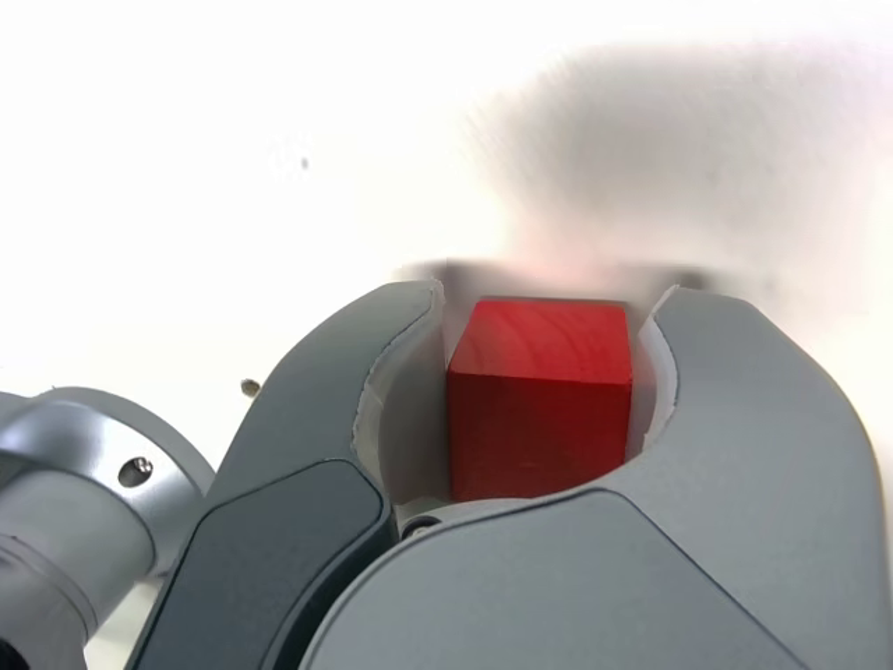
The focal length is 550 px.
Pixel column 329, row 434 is 8.8 centimetres above the table.
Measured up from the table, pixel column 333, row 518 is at 10.1 centimetres.
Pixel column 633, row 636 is 11.2 centimetres above the table.
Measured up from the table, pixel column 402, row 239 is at 0.0 centimetres.
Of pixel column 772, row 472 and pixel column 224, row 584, pixel column 772, row 472 is lower.
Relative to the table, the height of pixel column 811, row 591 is 10.5 centimetres.
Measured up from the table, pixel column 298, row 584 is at 11.0 centimetres.
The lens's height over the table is 14.5 centimetres.
